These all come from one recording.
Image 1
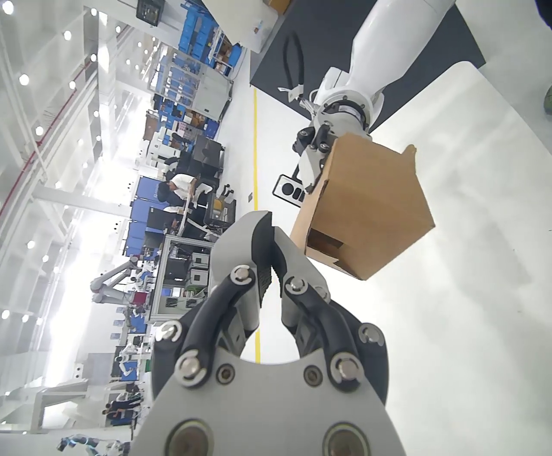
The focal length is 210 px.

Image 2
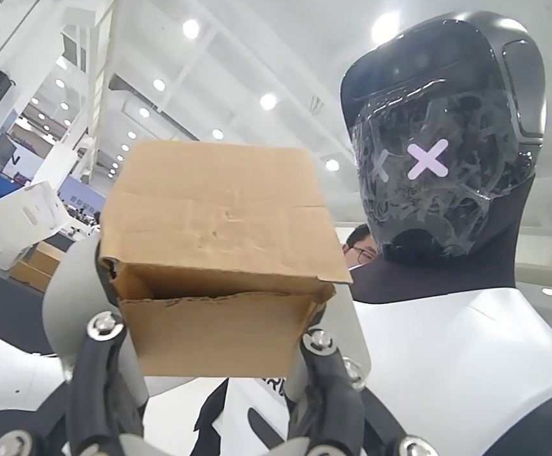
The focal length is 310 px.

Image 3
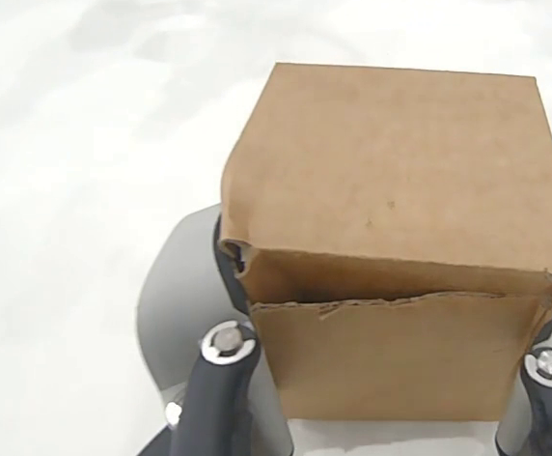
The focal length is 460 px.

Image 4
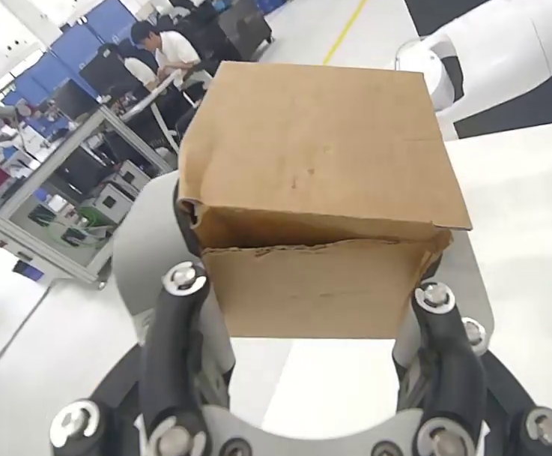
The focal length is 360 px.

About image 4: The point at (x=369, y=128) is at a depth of 0.11 m.
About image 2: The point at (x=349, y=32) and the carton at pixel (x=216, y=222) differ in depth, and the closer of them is the carton at pixel (x=216, y=222).
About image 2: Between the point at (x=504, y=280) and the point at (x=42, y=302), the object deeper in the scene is the point at (x=42, y=302).
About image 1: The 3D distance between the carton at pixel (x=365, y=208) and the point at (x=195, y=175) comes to 4.77 m.
